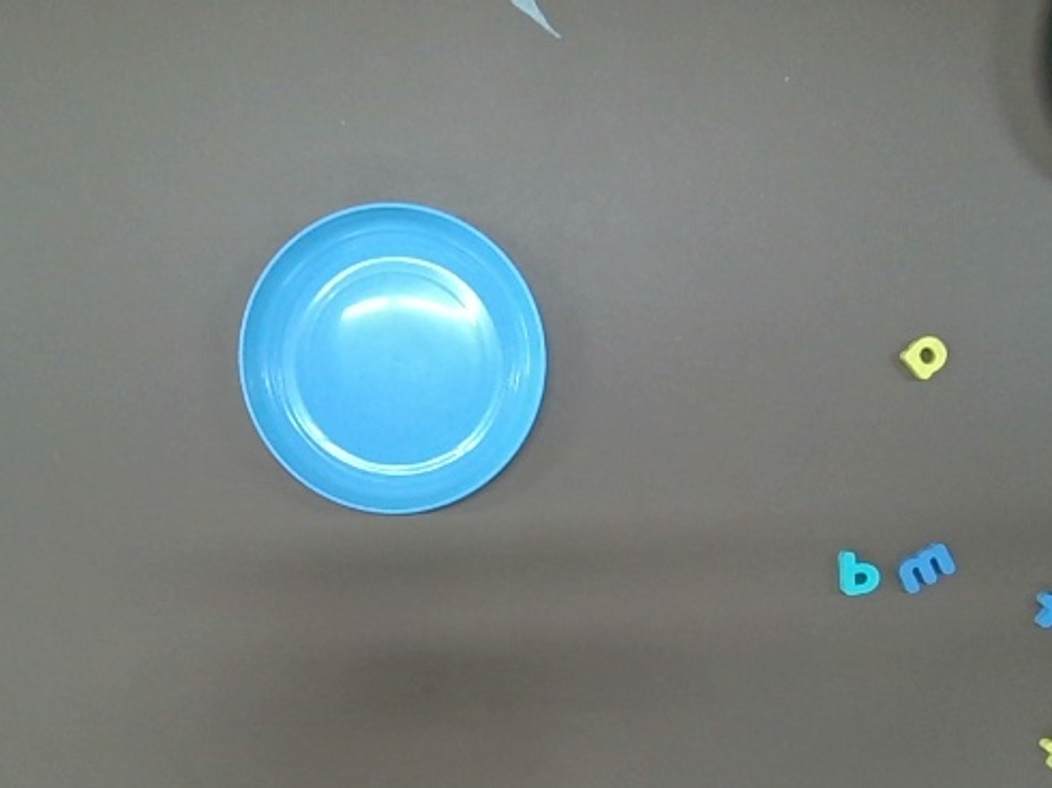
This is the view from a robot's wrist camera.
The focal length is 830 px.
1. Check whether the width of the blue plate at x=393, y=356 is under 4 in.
no
